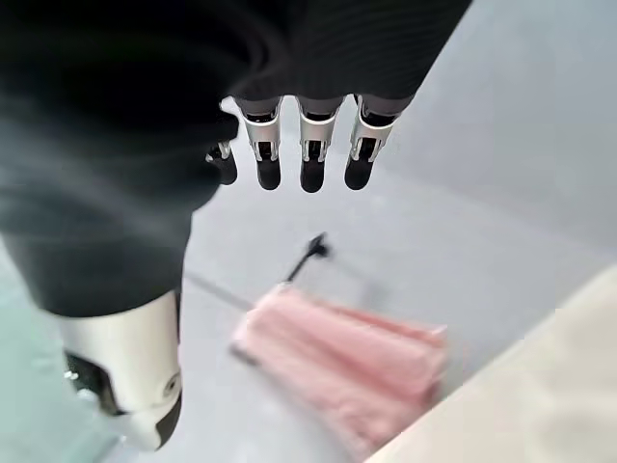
Input: Length of the straight line joining the surface at (330, 115) and the surface at (155, 131)?
Output: ~9.6 cm
Input: What's the z-distance of the surface at (197, 432) from the camera?
Output: ~48.5 cm
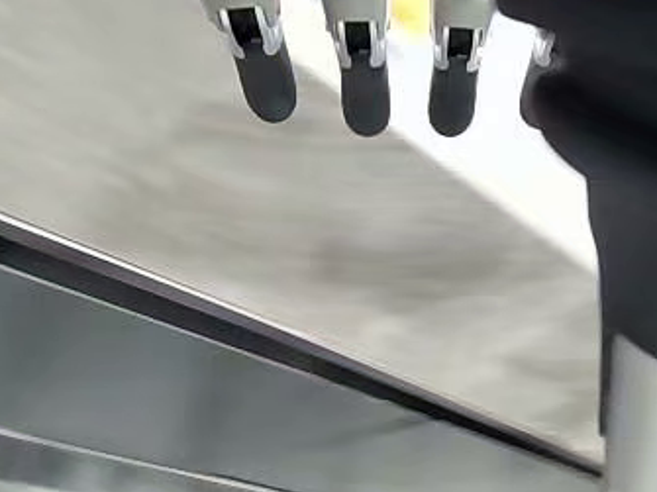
Input: Length of the straight line joining the surface at (656, 340) and the surface at (567, 108)?
Output: ~3.0 cm
Input: What's the z-distance of the surface at (373, 36) from the camera?
Output: ~14.4 cm
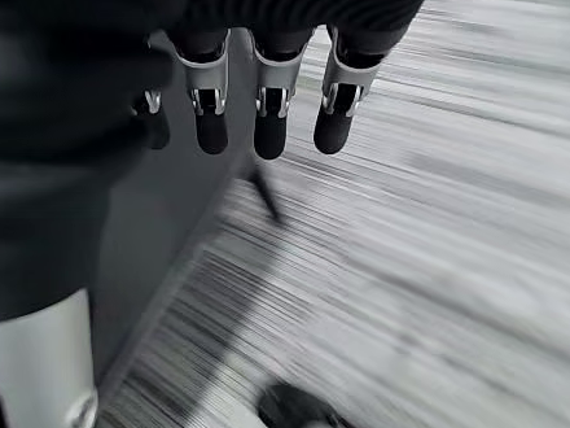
Input: Length of the straight line joining the surface at (318, 235) and the surface at (501, 46)?
Output: ~49.1 cm
Input: What's the z-distance of the surface at (473, 306) from the camera?
Output: ~57.6 cm
